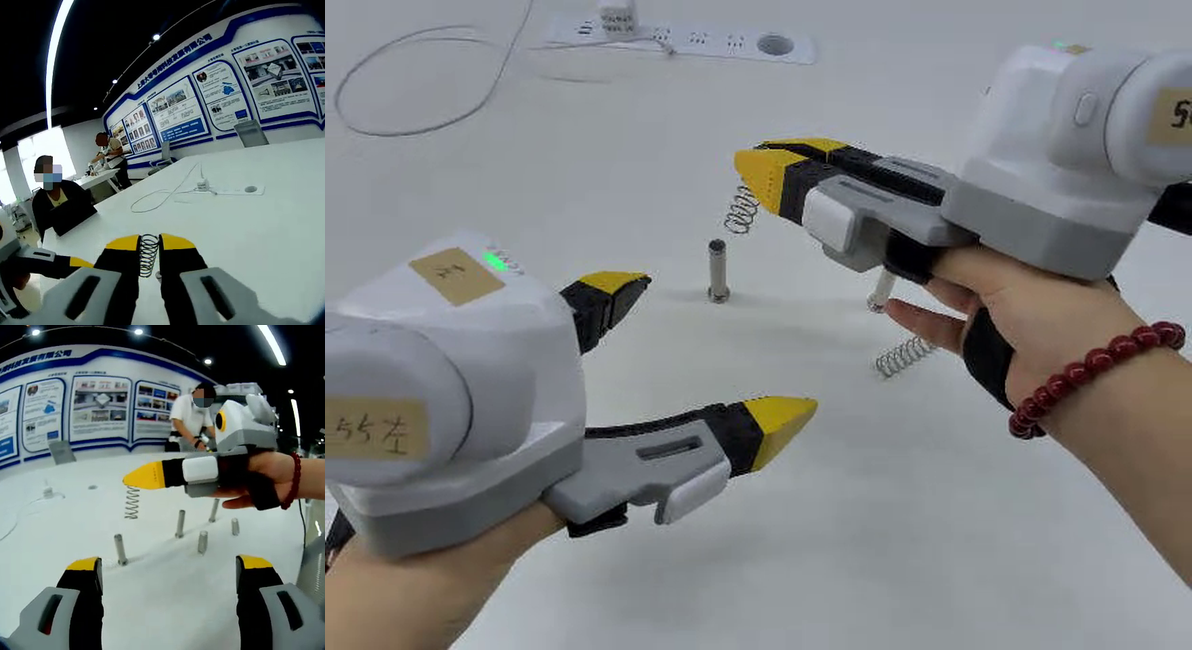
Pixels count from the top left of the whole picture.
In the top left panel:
Relative to the camera, the spot at pixel (99, 190) sits at a depth of 2.35 metres.
Behind the spot at pixel (165, 164), at a greater camera distance, sits the spot at pixel (121, 116), by 0.65 metres.
From the camera's viewpoint, the closer of the spot at pixel (47, 145) and the spot at pixel (162, 110) is the spot at pixel (162, 110).
A string stretched from the spot at pixel (197, 139) to the spot at pixel (47, 145) would measure 4.24 metres.
The spot at pixel (197, 139) appears at a camera distance of 2.46 metres.
The spot at pixel (192, 149) is at a depth of 2.60 metres.
